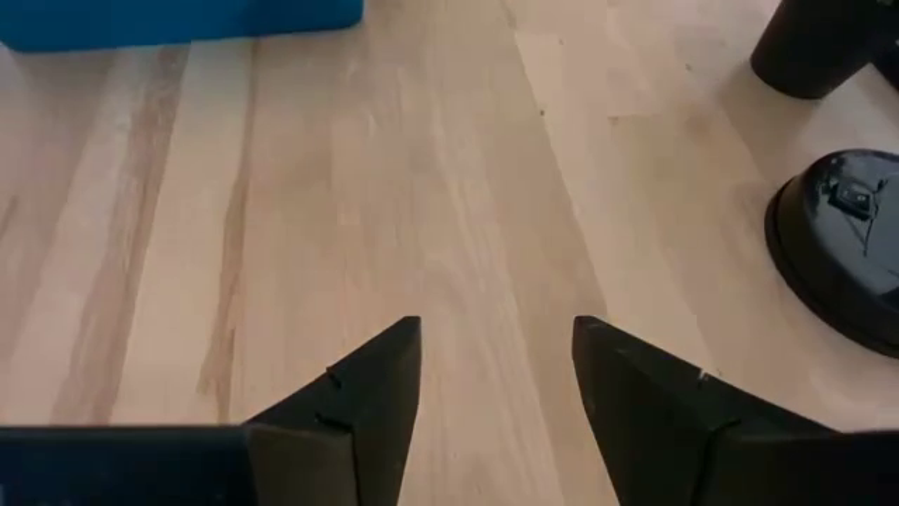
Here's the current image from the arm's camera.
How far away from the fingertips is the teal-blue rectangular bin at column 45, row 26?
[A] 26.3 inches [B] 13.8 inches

[B] 13.8 inches

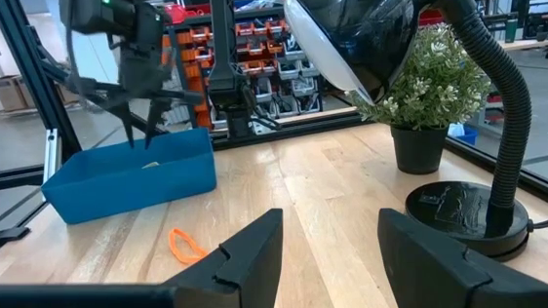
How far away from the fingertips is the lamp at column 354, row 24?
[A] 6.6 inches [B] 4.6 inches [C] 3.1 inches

[A] 6.6 inches

